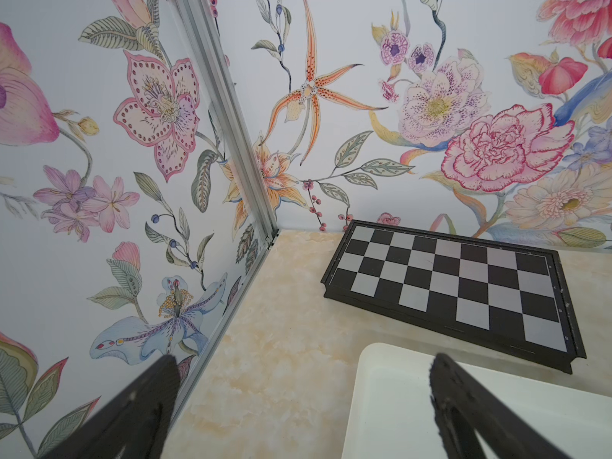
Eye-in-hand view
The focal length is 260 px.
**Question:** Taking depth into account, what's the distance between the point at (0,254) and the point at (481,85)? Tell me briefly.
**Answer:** Somewhere around 562 millimeters.

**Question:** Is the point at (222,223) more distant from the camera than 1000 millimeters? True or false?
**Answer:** false

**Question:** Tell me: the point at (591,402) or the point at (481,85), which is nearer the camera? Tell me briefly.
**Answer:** I'd say the point at (591,402).

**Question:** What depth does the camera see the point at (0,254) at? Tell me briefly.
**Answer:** That's 226 millimeters.

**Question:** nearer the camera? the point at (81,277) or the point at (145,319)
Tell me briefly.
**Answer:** The point at (81,277) sits closer.

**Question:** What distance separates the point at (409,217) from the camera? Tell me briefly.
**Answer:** Around 509 millimeters.

